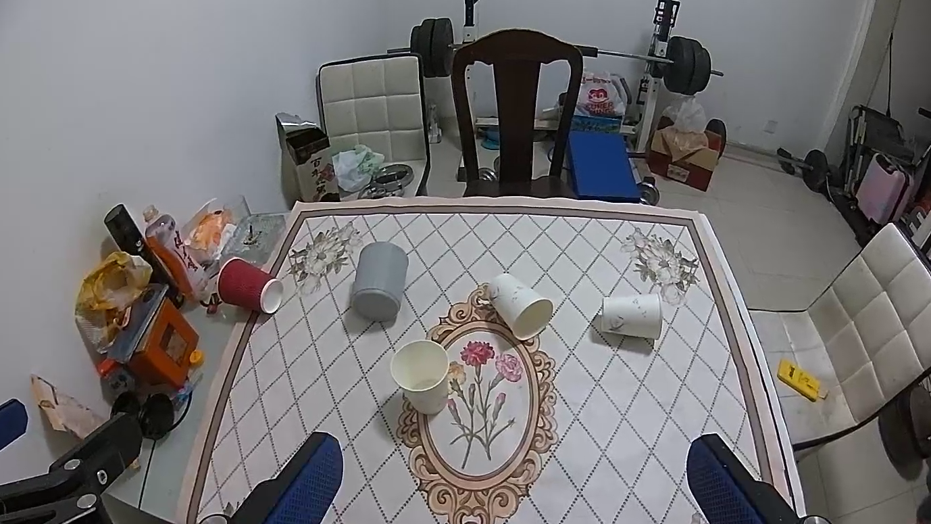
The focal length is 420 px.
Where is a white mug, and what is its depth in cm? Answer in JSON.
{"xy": [635, 314], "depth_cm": 60.1}
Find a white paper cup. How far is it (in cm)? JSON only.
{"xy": [525, 311], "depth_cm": 59.4}
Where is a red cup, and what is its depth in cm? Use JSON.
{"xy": [244, 287], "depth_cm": 60.9}
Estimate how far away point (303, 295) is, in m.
0.683
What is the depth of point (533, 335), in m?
0.641
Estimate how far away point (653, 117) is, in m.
2.141
